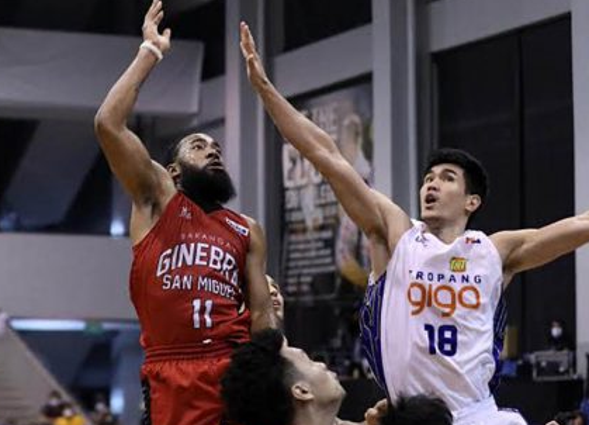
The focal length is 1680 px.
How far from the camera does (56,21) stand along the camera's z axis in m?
30.8

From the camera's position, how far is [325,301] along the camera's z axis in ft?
80.1

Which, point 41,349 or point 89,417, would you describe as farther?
point 41,349

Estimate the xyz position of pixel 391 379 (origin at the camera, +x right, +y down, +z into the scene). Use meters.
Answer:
(0.38, 0.65, 6.57)

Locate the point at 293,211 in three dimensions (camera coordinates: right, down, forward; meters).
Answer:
(-0.02, -0.01, 25.68)

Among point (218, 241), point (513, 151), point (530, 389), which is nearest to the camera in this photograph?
point (218, 241)

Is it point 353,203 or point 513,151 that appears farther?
point 513,151

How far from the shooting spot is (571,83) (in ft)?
66.2

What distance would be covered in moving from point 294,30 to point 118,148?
19800 millimetres

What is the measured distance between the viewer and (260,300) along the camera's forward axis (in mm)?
6622

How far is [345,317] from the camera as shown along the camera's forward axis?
23.5m

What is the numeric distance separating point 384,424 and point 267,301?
1890 mm

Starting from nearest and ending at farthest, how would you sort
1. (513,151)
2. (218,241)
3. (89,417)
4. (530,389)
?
(218,241)
(530,389)
(513,151)
(89,417)

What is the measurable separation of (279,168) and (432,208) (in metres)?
19.7

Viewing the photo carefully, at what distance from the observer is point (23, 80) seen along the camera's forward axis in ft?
90.0

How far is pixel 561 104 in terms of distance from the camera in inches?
804

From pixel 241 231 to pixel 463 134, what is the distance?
1591 centimetres

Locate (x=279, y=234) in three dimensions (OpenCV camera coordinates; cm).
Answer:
(-24, 34, 2622)

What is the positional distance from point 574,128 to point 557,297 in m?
2.08

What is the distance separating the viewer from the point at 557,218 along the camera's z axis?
20.0 metres

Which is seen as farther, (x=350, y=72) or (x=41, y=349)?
(x=41, y=349)

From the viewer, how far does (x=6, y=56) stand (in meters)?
27.4

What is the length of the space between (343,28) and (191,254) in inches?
727
